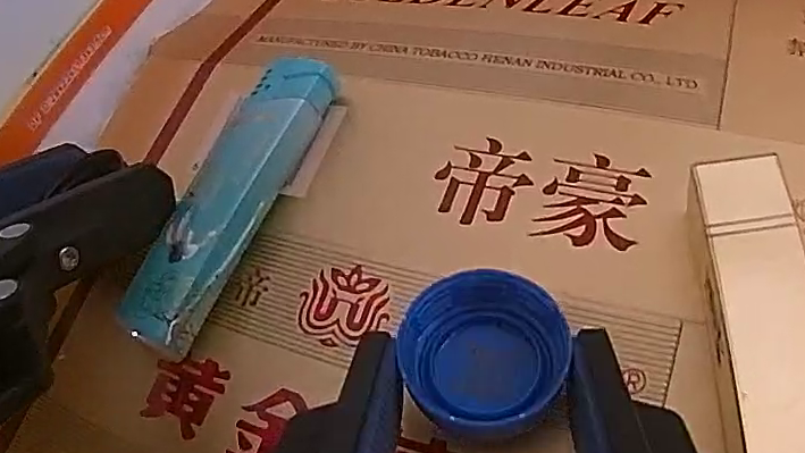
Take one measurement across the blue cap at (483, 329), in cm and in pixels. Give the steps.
Actual size ≈ 3.0 cm
Edges: (483, 269), (483, 439)
Apparent size = 439 − 269 = 170 px
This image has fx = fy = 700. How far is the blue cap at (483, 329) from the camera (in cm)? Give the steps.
Distance = focal length × actual size ÷ apparent size = 700 × 3.0 ÷ 170 = 12.4 cm
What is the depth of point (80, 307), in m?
0.161
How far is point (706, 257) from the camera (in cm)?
12.7
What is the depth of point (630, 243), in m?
0.143
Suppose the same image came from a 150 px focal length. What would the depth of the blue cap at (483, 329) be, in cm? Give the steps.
Distance = focal length × actual size ÷ apparent size = 150 × 3.0 ÷ 170 = 2.6 cm
